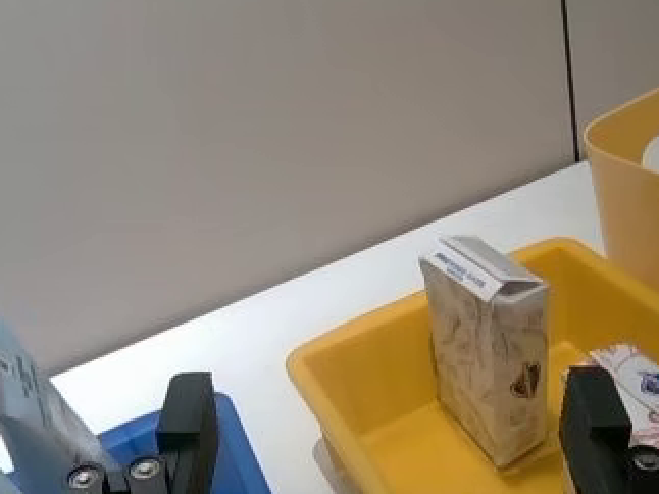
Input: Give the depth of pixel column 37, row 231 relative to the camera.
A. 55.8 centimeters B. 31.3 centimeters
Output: A
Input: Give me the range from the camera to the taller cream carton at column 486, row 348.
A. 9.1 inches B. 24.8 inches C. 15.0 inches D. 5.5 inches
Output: C
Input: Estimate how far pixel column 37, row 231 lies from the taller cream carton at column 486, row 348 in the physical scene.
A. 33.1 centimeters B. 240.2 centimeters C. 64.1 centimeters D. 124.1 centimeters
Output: A
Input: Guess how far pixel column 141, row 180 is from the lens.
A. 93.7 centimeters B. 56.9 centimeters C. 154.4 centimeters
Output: B
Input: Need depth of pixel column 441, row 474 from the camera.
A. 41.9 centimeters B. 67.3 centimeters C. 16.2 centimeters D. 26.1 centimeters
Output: A
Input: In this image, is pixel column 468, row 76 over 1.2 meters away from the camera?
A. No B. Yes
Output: A
